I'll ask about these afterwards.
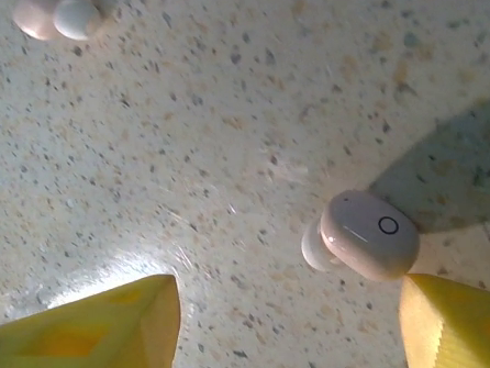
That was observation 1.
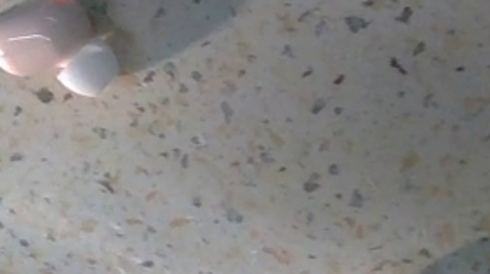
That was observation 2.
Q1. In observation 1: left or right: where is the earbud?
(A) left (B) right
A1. (B)

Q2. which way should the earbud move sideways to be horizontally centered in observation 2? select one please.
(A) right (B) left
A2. (A)

